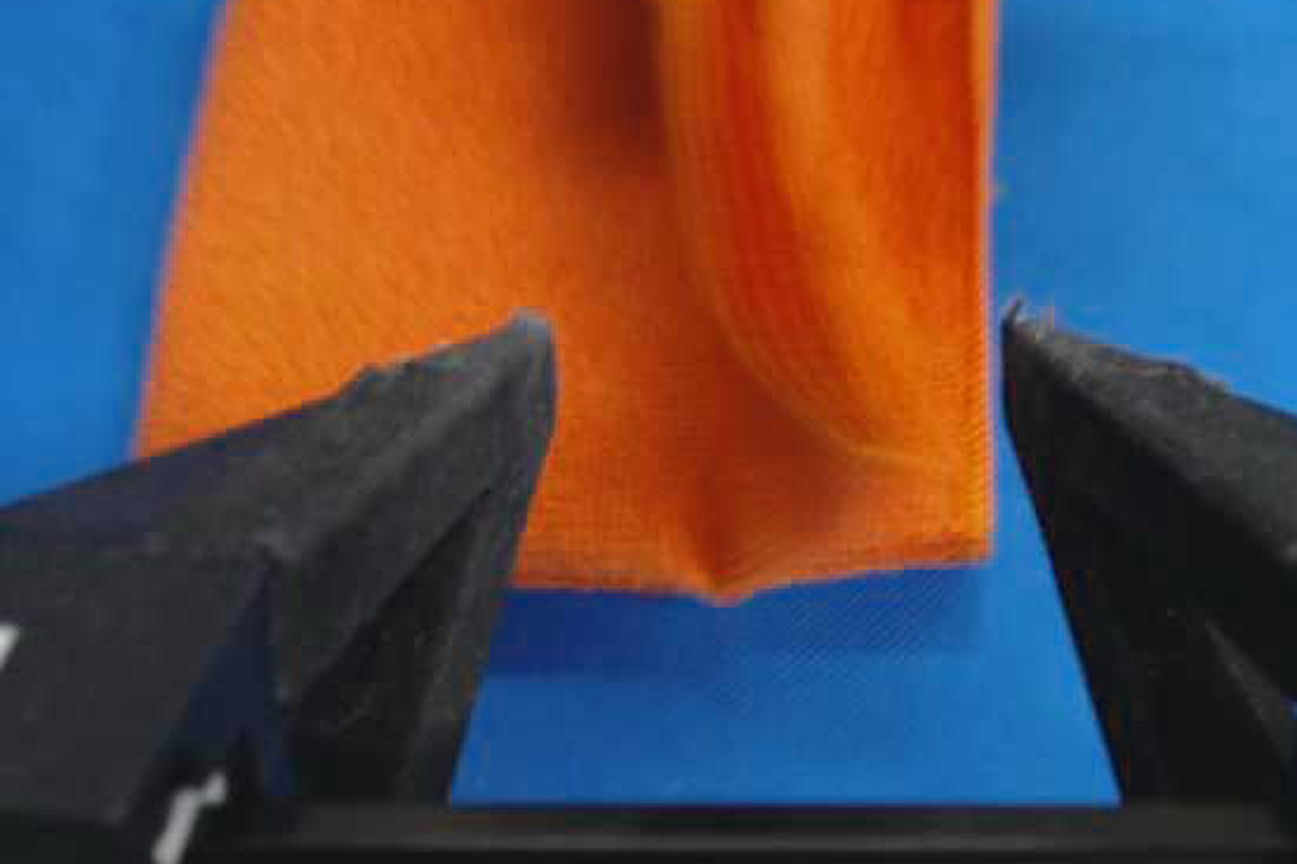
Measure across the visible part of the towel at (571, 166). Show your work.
Physical span ≈ 14.4 cm
Endpoints: (189, 163), (990, 171)
Span in the image = √((990 - 189)² + (171 - 163)²) = 801 px
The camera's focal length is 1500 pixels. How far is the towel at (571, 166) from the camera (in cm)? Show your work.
Distance = focal length · physical span / span in the image = 1500 · 14.4 / 801 = 27.0 cm
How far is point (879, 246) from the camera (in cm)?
25.4
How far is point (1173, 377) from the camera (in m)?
0.122
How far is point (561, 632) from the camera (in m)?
0.242
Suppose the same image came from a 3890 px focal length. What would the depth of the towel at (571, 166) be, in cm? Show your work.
Distance = focal length · physical span / span in the image = 3890 · 14.4 / 801 = 69.9 cm
